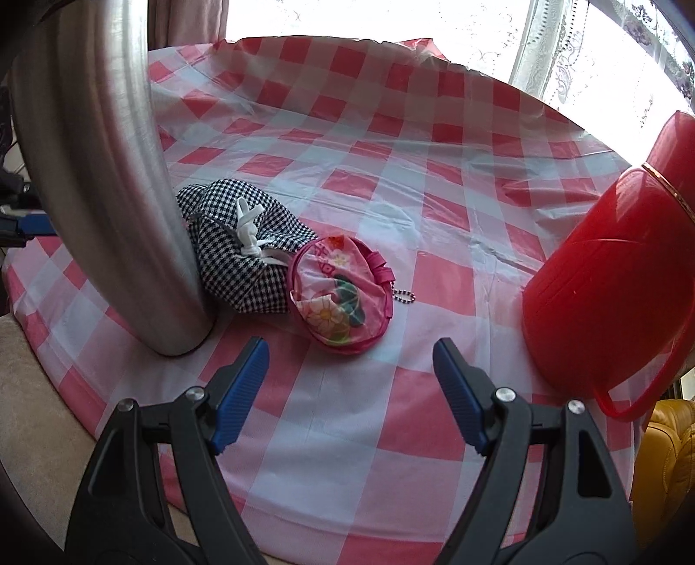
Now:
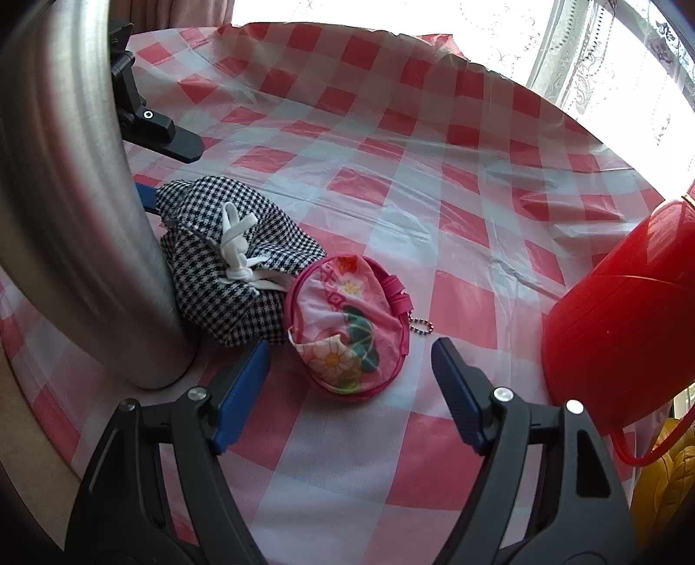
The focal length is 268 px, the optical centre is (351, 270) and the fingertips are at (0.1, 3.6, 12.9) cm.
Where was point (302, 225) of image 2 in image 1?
[301, 218]
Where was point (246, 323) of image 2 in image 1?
[256, 292]
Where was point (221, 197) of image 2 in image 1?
[234, 194]
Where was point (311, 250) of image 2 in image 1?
[308, 236]
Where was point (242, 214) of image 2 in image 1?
[251, 206]
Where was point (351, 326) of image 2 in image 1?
[339, 288]
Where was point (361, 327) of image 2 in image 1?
[348, 290]
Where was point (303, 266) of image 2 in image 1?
[301, 246]
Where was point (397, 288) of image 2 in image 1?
[379, 262]
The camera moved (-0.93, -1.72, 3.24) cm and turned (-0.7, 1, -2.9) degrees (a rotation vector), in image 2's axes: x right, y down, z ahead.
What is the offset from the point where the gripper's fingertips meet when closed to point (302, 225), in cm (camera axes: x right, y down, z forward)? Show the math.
Match in image 1: (301, 218)
Lens distortion: too large to triangulate
Estimated depth ≈ 20.5 cm
Right of the camera = (x - centre x) * depth / focal length = (302 - 351) * 20.5 / 268 = -3.7 cm
Down from the camera = (y - centre y) * depth / focal length = (225 - 270) * 20.5 / 268 = -3.4 cm
From the fingertips = (right, down, depth) - fingertips = (-3.7, -3.4, 20.5) - (0.1, 3.6, 12.9) = (-3.8, -7.0, 7.6) cm
Between the fingers? no
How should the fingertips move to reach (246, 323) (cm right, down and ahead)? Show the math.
Match in image 1: (256, 292)
Lens distortion: too large to triangulate
Estimated depth ≈ 12.0 cm
Right of the camera ≈ -5.1 cm
Down from the camera ≈ 2.6 cm
From the fingertips = (right, down, depth) - fingertips = (-5.1, 2.6, 12.0) - (0.1, 3.6, 12.9) = (-5.2, -1.0, -0.9) cm
Between the fingers? no
